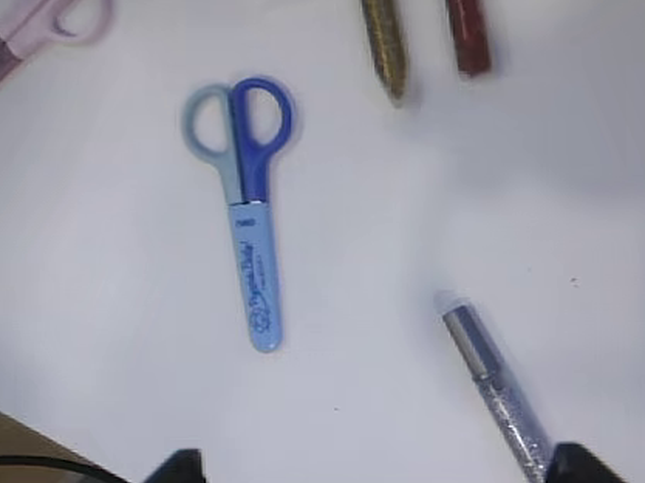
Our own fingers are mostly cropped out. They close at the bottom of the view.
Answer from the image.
Operator: the silver glitter glue stick @ (523, 434) less than 0.4 meters from the end effector fingertips
Return JSON.
Robot: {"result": true}
Operator: How far laterally do the gripper fingers have to travel to be aligned with the blue scissors? In m, please. Return JSON. Positive means left.
Robot: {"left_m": 0.053}
Operator: how far do the fingers have to go forward to get to the blue scissors
In m, please. Return JSON.
Robot: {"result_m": 0.240}
